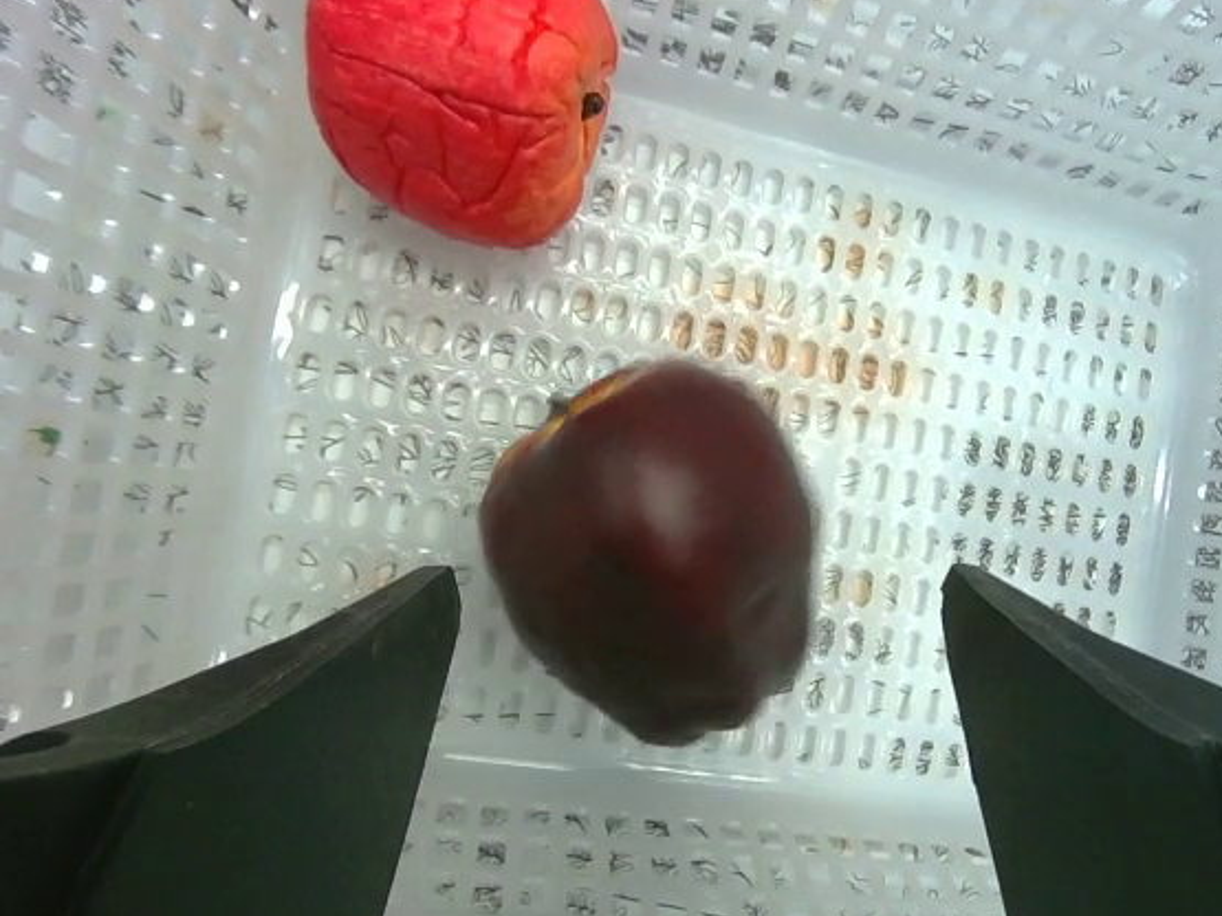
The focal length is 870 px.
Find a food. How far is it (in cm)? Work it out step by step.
Position in the image: (463, 53)
Edge pixels: (311, 92), (608, 92)
Size in pixels = 608 - 311 = 297 px
Real size ~ 6.1 cm
Distance = focal length * real size / size in pixels = 870 * 6.1 / 297 = 17.9 cm
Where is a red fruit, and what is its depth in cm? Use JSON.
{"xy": [644, 522], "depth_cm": 16.3}
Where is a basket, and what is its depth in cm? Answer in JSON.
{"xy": [1029, 219], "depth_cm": 26.8}
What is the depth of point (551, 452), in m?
0.176
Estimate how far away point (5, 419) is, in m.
0.152
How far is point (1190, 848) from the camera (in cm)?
7.4
